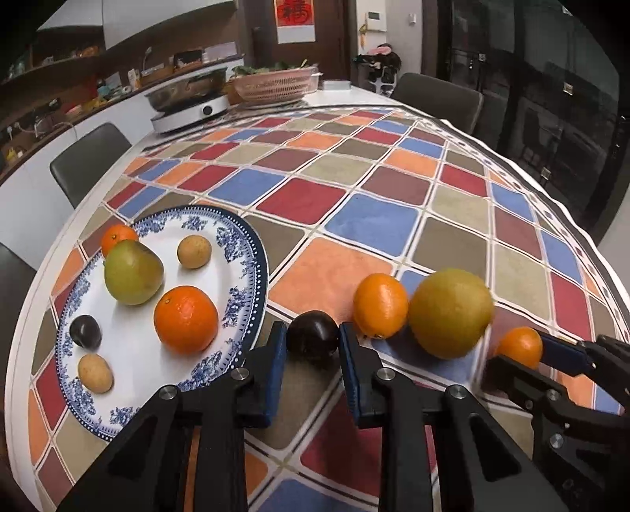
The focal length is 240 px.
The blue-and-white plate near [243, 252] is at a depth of seventeen centimetres.
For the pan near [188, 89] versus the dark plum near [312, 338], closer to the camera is the dark plum.
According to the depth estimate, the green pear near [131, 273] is thirteen centimetres from the camera.
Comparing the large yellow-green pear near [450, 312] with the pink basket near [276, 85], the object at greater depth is the pink basket.
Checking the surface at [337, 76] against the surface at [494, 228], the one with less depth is the surface at [494, 228].
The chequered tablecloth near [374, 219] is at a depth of twenty centimetres.
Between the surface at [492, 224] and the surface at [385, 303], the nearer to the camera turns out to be the surface at [385, 303].
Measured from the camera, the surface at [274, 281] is seventeen centimetres away.
